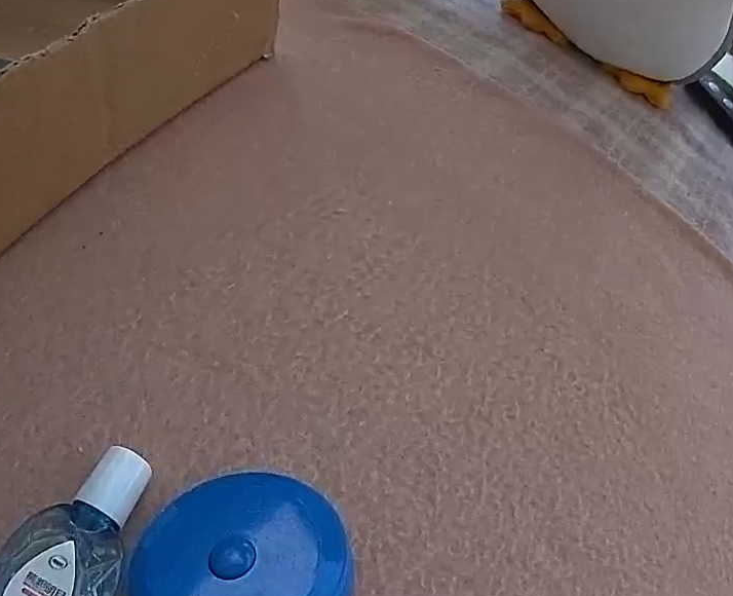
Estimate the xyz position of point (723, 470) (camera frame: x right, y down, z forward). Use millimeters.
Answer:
(126, 49, 189)

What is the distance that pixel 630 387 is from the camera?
198 millimetres

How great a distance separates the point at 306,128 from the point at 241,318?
0.09m

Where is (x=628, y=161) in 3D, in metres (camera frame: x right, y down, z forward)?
(0.123, -0.069, 0.277)

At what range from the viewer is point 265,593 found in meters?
0.11

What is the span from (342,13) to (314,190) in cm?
13.2

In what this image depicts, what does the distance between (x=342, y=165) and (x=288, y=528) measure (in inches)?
5.44

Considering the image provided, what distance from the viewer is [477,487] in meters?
0.17

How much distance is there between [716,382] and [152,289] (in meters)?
0.20

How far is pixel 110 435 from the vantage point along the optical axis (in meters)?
0.15

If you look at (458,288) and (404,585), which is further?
(458,288)

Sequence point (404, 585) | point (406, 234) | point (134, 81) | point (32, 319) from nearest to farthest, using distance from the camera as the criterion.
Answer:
point (404, 585) → point (32, 319) → point (134, 81) → point (406, 234)

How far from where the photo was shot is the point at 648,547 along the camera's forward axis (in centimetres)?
16.6

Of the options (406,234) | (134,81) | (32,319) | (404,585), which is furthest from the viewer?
(406,234)

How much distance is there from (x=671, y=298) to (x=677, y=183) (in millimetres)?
82

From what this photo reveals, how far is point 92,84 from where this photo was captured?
0.554ft

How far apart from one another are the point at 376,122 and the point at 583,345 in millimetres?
113

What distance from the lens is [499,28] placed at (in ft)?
1.06

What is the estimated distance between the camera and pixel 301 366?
174 mm

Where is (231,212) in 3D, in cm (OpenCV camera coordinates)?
(-4.2, -2.9, 20.2)

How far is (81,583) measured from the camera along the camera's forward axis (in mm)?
114

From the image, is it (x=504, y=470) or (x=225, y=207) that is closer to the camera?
(x=504, y=470)

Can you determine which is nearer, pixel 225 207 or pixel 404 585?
pixel 404 585
